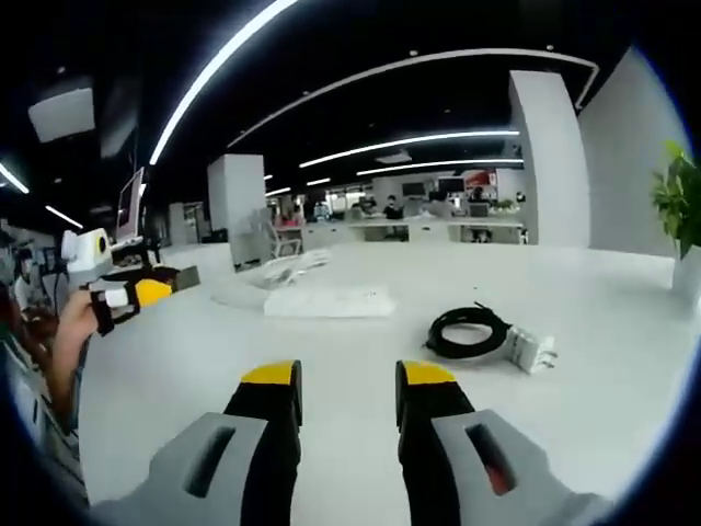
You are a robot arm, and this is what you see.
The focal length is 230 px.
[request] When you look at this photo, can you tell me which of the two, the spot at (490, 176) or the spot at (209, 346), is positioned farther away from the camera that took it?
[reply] The spot at (490, 176)
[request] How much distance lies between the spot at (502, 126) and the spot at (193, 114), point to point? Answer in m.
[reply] About 5.23 meters
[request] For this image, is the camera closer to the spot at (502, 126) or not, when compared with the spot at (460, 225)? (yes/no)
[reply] No
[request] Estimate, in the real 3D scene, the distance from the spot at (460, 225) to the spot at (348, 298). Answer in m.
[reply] About 2.42 meters
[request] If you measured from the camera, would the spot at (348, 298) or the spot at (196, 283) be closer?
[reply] The spot at (348, 298)
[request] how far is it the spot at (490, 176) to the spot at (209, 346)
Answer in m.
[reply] About 5.02 meters
